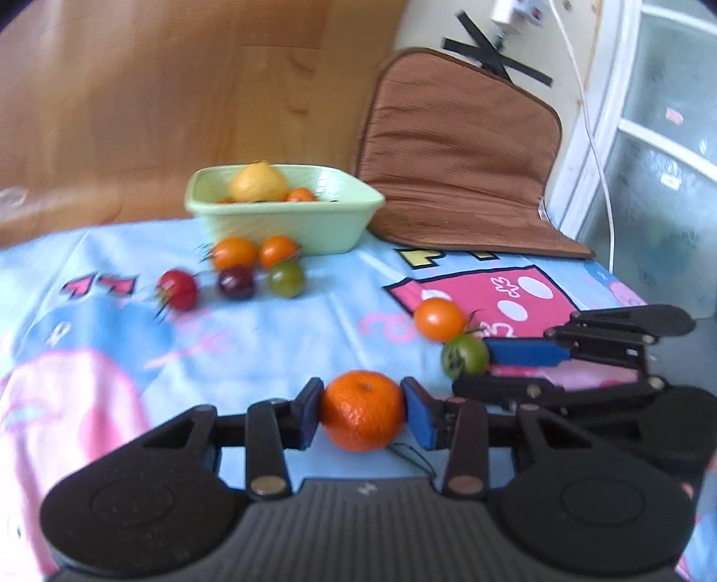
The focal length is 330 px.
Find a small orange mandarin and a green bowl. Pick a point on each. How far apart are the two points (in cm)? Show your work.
Small orange mandarin: pixel (363, 410), depth ~ 12.9 cm
Green bowl: pixel (287, 219), depth ~ 24.7 cm
Gap in the image plane ~ 12.5 cm
Depth gap = 24.7 - 12.9 = 11.8 cm
Straight-line distance = sqrt(gap in the image plane**2 + depth gap**2) = sqrt(12.5**2 + 11.8**2) = 17.2 cm
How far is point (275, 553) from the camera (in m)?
0.040
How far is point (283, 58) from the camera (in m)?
0.286
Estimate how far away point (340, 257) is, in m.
0.291
